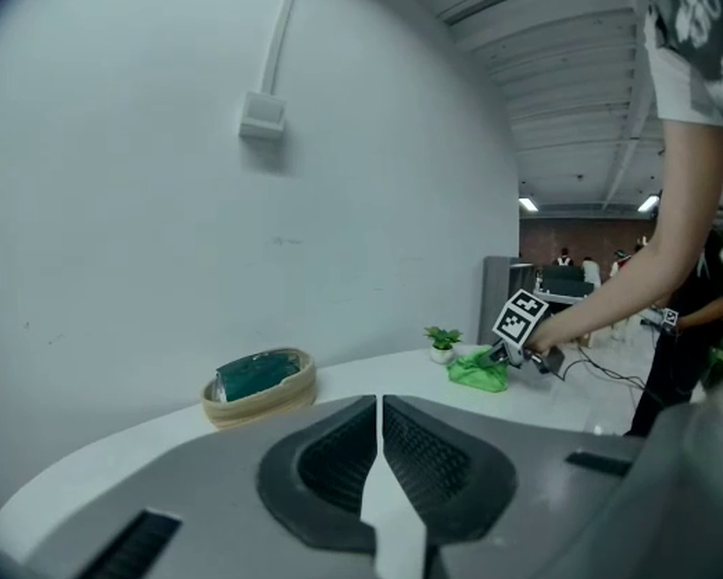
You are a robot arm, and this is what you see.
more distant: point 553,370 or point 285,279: point 285,279
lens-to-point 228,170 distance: 0.347 m
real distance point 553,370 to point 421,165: 0.724 m
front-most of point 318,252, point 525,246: point 318,252
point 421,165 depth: 0.668 m
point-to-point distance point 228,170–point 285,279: 0.257 m
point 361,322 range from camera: 0.588 m
